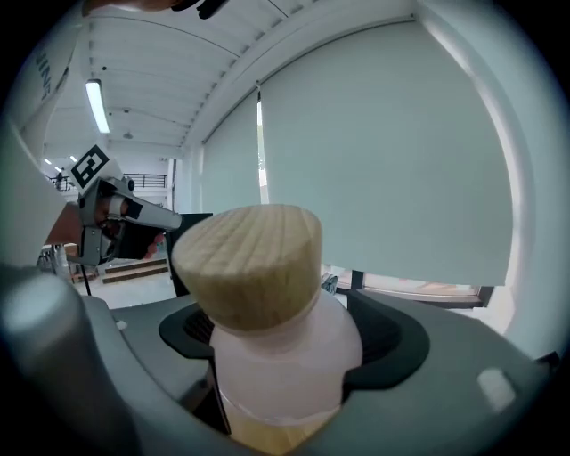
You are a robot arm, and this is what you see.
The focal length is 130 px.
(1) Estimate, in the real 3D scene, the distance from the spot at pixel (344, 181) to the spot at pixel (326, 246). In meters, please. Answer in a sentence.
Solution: The vector from the spot at pixel (344, 181) to the spot at pixel (326, 246) has a length of 0.445 m.
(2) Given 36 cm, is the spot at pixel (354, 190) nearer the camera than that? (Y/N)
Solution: N
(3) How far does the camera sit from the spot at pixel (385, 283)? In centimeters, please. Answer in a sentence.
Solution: The z-distance from the camera to the spot at pixel (385, 283) is 77.9 cm.
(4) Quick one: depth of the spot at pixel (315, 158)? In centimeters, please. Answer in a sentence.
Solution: From the viewpoint of this photo, the spot at pixel (315, 158) is 87.7 cm away.
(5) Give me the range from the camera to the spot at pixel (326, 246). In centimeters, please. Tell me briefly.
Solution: The spot at pixel (326, 246) sits 89.4 cm from the camera.
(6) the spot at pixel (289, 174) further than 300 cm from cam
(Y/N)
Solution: N
